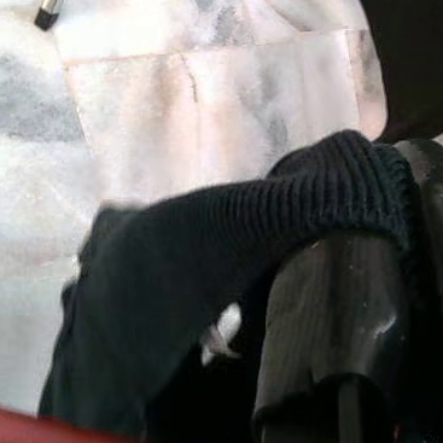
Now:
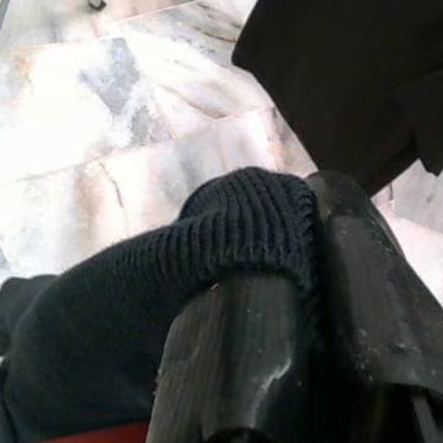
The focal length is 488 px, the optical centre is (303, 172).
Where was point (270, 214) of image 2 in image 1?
on the gripper
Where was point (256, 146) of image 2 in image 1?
[337, 67]
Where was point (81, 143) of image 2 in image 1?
[166, 33]
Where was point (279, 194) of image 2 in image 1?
on the gripper
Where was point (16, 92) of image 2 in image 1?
out of view
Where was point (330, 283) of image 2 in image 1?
on the gripper
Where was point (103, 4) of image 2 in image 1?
out of view
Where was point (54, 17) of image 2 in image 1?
out of view
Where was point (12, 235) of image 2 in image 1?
[91, 111]
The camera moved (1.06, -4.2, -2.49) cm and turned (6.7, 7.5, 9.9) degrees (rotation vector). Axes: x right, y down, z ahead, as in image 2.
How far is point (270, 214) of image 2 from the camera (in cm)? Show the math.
In image 1: it moves with the camera, so can't triangulate
Depth ≈ 7.0 cm
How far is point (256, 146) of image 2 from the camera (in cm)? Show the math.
In image 1: (337, 67)
Lens distortion: small
Corrected for the turn = (337, 67) rotated by (-6.7, -7.5, -9.9) degrees = (260, 126)
Shift in y = 126 - 146 = -20 px
Pixels from centre = 126 - 172 = -46 px
Depth = (focal length × move down - pixels from centre × move ahead) / shift = (488 × (-4.2) - (-46) × (-2.49)) / (-20) = (-2049.6 - 114.54) / (-20) = -2164.14 / (-20) = 108.2 cm
